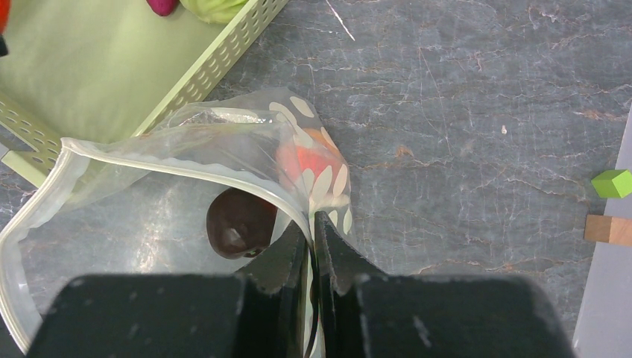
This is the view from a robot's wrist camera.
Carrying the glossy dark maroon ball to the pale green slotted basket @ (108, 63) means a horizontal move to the left in the frame.
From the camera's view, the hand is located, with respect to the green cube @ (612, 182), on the left.
